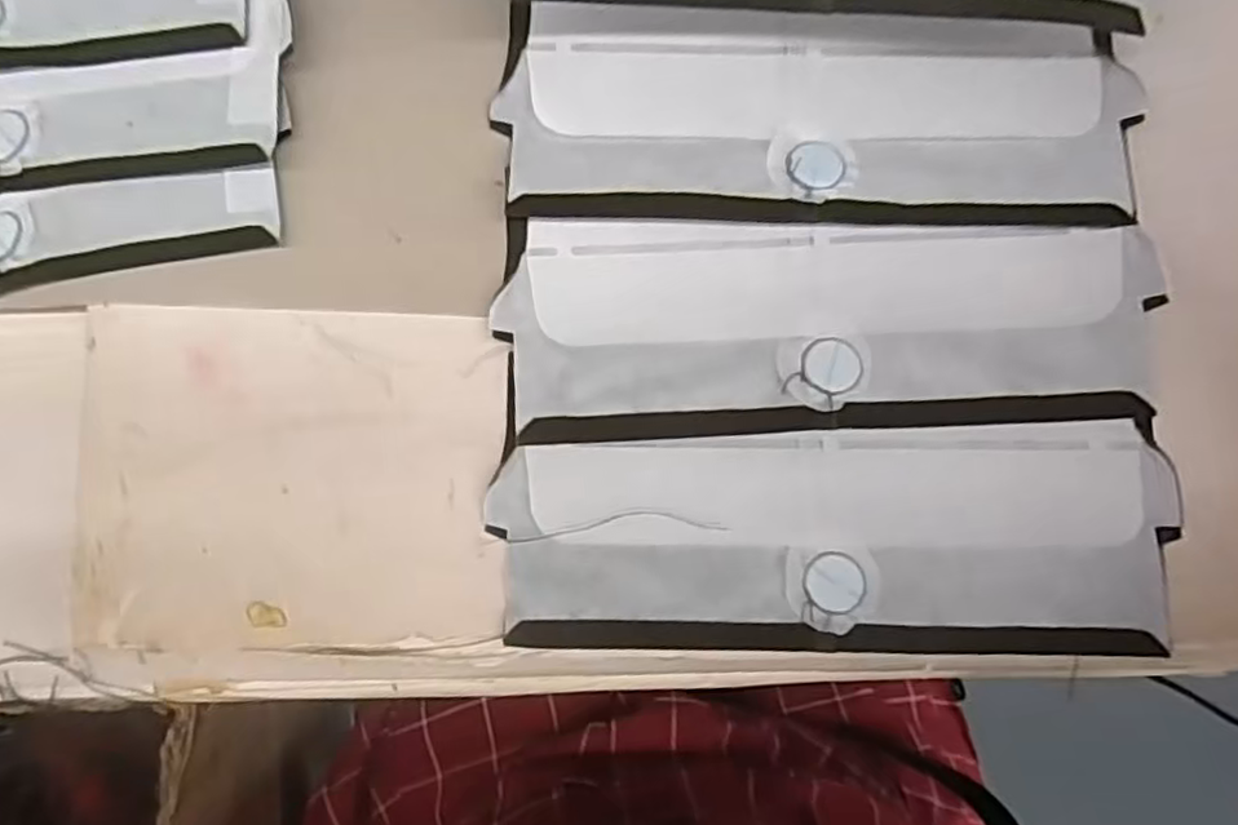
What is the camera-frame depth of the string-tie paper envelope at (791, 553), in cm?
30.0
